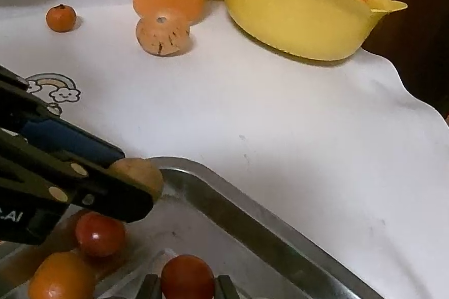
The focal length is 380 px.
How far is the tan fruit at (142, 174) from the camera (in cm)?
17.9
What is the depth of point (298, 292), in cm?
19.7
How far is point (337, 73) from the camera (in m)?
0.385
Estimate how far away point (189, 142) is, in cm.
26.6
